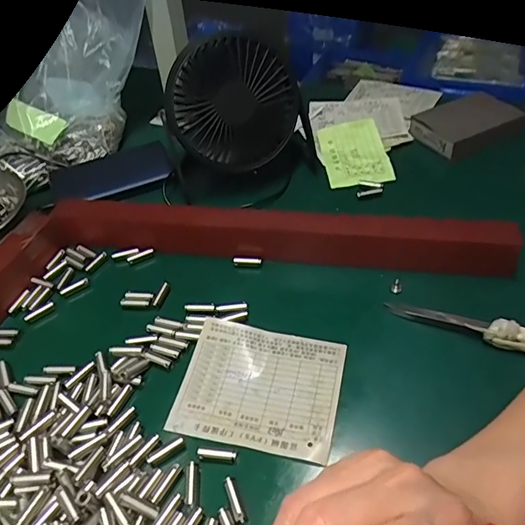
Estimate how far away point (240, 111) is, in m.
0.427
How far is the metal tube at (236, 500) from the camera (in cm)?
27.4
